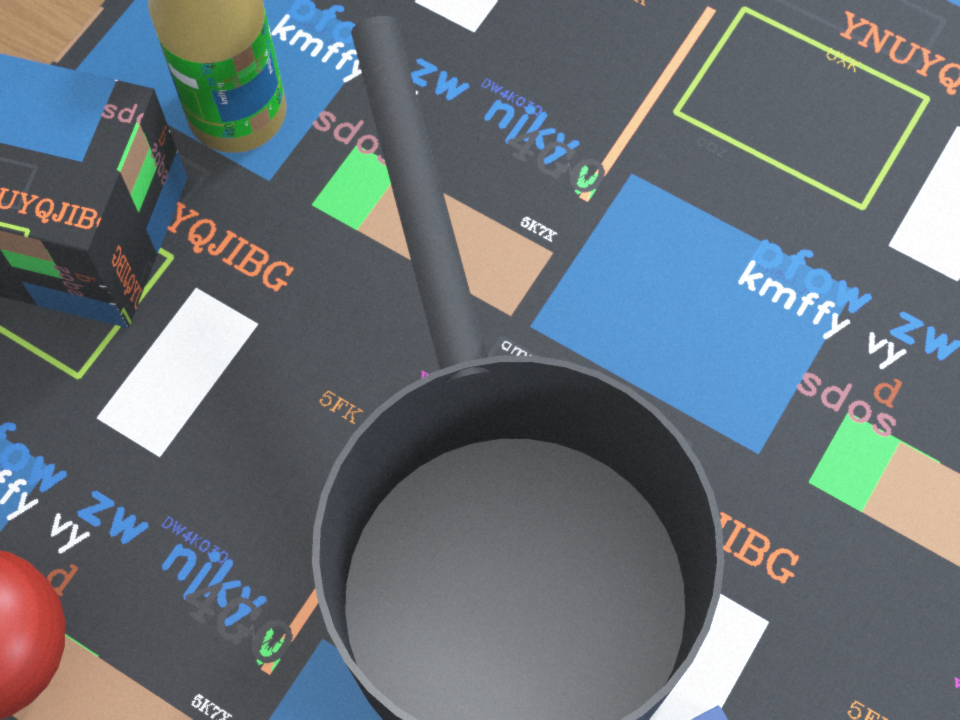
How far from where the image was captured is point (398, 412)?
664 millimetres

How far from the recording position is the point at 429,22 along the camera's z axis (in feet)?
2.765

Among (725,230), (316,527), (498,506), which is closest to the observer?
(316,527)

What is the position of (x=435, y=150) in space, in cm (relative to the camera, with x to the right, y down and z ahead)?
(-2.4, -11.2, 81.1)

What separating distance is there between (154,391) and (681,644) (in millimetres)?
286

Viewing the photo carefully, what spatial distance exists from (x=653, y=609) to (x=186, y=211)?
31.7 centimetres

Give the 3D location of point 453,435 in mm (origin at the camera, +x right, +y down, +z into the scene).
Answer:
(-13, 36, 724)

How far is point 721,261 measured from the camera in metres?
0.784

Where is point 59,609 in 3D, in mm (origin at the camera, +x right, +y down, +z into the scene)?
(-187, 111, 677)

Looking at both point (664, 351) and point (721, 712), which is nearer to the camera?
point (721, 712)

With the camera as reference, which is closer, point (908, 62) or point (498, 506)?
point (498, 506)

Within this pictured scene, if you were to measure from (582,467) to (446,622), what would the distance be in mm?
100

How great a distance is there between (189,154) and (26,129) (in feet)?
0.365

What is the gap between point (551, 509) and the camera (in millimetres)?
729

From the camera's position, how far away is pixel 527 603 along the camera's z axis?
711 mm

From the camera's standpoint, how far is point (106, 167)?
709 mm

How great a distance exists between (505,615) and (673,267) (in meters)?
0.202

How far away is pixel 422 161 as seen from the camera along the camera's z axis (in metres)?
0.681

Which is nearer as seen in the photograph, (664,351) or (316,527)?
(316,527)

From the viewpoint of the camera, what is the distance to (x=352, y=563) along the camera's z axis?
71.9cm

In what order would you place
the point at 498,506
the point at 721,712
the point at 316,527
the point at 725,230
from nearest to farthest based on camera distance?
1. the point at 316,527
2. the point at 721,712
3. the point at 498,506
4. the point at 725,230

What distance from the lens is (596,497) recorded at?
28.77 inches

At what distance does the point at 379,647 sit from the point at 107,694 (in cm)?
12.7
